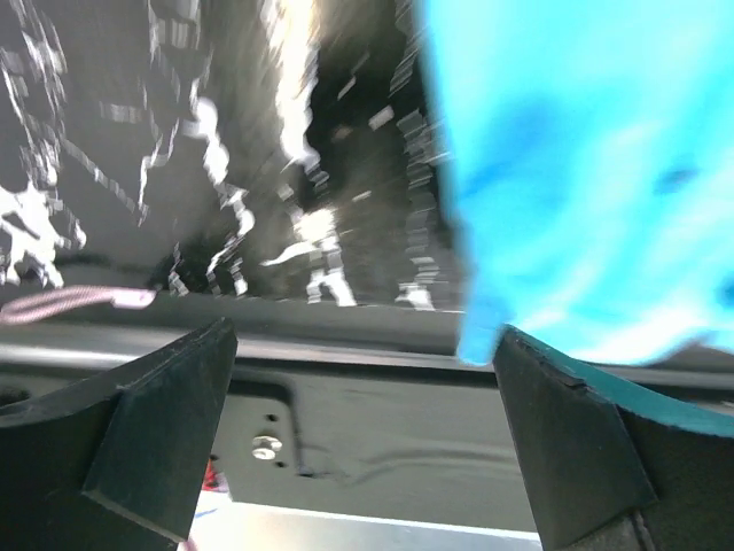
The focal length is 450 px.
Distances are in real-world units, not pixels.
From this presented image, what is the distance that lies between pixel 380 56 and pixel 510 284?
0.102 meters

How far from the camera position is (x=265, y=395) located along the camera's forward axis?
9.46 inches

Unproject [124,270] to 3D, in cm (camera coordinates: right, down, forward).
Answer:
(-11.2, -0.4, 20.3)

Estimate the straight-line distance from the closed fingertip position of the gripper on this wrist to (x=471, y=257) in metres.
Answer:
0.061

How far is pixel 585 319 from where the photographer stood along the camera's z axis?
19.1 centimetres

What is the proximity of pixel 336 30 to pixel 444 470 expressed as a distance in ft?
0.733

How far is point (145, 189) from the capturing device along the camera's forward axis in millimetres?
180

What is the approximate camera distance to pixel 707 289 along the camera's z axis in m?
0.177

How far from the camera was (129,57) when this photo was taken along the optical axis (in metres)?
0.153

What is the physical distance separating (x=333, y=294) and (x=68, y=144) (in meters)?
0.121

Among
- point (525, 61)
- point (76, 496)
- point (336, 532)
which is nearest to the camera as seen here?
point (76, 496)

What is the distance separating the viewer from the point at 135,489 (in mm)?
87

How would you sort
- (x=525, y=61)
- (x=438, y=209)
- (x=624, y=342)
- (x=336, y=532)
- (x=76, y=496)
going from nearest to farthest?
(x=76, y=496), (x=525, y=61), (x=438, y=209), (x=624, y=342), (x=336, y=532)

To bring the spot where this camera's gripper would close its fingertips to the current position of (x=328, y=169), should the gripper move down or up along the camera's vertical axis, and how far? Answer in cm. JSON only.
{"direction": "up", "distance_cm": 6.1}

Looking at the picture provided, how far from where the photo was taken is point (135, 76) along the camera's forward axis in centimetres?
15.6

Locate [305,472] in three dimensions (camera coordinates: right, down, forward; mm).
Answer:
(-38, 115, 265)

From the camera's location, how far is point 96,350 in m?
0.236

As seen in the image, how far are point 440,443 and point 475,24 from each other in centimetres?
19.7

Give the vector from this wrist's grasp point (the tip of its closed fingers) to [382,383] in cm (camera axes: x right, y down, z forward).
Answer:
(0.9, 3.3, 7.5)

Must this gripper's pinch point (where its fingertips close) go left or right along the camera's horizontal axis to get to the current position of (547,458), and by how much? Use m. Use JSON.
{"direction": "right", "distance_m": 0.046}

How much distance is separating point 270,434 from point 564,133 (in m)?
0.211

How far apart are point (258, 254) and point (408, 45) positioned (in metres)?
0.100

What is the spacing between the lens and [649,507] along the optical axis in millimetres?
70

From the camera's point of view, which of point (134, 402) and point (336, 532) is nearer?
point (134, 402)

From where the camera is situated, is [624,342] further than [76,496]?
Yes

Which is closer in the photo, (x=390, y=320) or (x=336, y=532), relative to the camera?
(x=390, y=320)

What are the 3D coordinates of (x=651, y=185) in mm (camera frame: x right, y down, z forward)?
(101, -33, 157)
